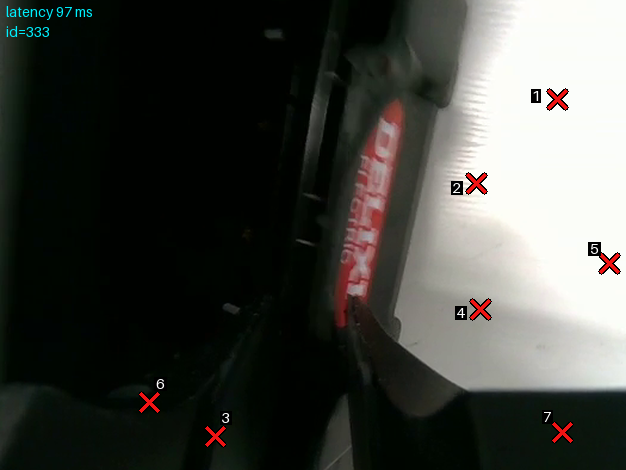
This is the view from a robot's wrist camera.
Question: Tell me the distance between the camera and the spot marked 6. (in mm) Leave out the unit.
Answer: 67

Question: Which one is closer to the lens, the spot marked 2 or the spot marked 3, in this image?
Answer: spot marked 3

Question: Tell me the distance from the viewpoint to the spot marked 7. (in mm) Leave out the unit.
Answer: 31

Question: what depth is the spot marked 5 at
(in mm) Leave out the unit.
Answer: 252

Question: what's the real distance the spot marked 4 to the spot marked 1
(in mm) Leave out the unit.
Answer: 127

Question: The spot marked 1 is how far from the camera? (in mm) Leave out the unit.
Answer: 254

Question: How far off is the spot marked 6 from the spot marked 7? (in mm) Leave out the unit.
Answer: 55

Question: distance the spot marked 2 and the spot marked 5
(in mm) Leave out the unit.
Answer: 86

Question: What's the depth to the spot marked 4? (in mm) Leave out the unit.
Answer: 277

